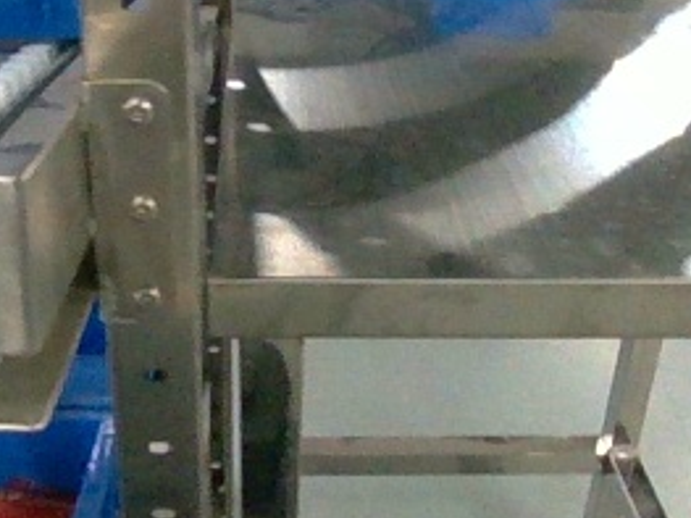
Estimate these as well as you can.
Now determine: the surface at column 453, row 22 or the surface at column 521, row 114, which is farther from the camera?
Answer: the surface at column 453, row 22
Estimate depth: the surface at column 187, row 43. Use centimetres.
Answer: 47.2 cm
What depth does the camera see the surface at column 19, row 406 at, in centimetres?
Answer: 40.0 cm
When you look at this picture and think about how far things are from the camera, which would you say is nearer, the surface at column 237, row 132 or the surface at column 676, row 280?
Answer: the surface at column 676, row 280
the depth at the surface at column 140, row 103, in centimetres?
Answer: 47.5 cm
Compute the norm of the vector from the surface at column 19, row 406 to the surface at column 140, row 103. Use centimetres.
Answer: 15.1 cm
